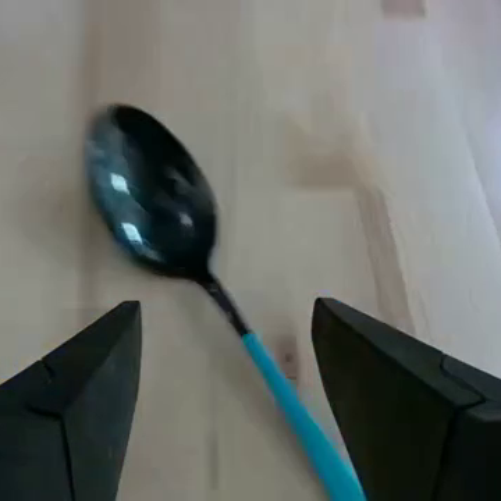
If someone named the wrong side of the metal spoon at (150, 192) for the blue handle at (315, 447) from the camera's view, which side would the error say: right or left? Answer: Left
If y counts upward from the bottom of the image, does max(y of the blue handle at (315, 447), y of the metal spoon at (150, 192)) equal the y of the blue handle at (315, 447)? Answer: No
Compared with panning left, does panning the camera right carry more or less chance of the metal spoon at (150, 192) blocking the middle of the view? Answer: Less
